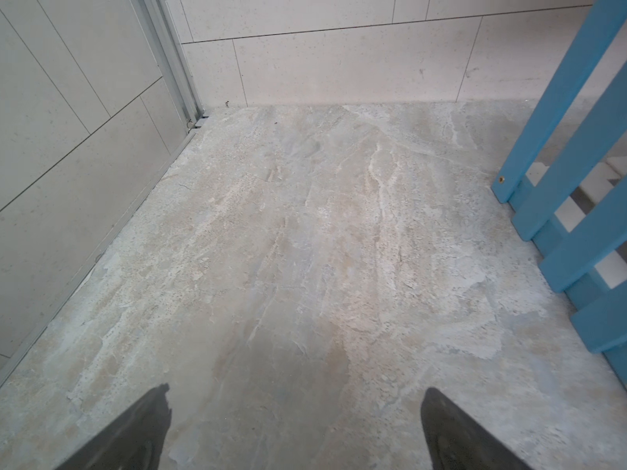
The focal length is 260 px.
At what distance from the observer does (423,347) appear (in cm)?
15.7

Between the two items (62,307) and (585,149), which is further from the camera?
(62,307)

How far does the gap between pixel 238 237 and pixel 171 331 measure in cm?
8.4

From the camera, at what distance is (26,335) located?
0.23 m

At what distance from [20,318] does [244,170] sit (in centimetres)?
24.4

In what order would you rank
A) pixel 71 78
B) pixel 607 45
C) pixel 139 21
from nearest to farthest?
pixel 607 45, pixel 71 78, pixel 139 21

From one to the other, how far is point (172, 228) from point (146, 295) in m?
0.07

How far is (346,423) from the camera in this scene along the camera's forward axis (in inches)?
5.35

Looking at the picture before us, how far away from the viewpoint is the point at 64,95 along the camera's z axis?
253 millimetres

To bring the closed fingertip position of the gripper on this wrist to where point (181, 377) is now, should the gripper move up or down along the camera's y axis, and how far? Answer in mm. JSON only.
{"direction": "down", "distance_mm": 29}

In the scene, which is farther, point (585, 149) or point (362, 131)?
point (362, 131)

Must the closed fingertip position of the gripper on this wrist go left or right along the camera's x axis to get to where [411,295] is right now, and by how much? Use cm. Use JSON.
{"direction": "right", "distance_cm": 7.0}

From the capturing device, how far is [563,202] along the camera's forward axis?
18.0 centimetres

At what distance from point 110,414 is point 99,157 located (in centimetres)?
26.6

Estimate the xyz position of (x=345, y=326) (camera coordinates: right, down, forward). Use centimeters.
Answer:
(2.0, 5.5, 16.8)

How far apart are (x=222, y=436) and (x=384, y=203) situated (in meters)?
0.19

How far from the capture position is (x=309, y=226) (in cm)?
22.3

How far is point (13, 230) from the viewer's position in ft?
0.73

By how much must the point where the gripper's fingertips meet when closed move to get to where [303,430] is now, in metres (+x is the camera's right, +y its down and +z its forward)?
(0.000, 0.043, 0.041)

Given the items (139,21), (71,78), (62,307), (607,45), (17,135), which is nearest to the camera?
(607,45)

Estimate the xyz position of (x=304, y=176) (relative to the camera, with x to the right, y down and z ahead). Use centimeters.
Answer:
(-1.0, -5.5, 26.7)

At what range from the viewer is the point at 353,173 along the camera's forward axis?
0.26 m

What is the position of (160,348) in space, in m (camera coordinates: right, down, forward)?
(-0.102, 0.071, 0.168)

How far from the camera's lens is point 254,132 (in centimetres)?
33.3

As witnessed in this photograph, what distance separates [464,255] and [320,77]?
30.1 centimetres

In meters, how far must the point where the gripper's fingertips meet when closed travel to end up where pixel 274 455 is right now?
0.07
